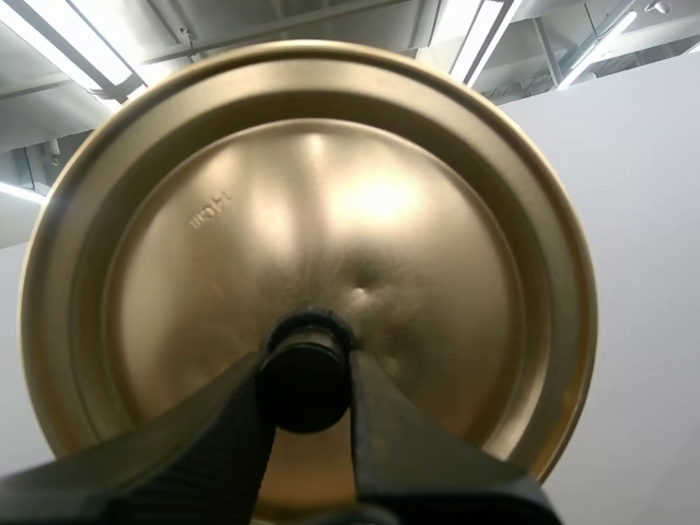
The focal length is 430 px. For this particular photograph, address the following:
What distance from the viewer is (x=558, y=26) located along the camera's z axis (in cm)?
301.1

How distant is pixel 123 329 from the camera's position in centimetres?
14.6

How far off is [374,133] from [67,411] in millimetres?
136

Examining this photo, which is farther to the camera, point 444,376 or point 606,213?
point 606,213

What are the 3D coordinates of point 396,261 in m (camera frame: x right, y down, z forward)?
(0.013, 0.000, 0.145)

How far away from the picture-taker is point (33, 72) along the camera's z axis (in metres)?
1.700

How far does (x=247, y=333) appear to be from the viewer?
0.146 metres

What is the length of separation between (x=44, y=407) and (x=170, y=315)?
47 millimetres

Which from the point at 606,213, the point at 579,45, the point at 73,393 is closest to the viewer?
the point at 73,393

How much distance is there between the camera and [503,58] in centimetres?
311.4

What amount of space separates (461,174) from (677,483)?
1.734 feet

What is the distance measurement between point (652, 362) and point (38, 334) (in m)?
0.557

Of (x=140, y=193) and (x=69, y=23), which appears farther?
(x=69, y=23)

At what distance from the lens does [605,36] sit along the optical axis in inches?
108.35

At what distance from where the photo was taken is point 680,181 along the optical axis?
0.475m

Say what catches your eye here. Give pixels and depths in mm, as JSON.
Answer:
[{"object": "lid", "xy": [328, 186], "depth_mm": 143}]

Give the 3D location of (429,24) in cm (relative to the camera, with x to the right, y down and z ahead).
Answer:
(35.2, -116.6, 207.7)

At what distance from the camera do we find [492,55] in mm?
3103
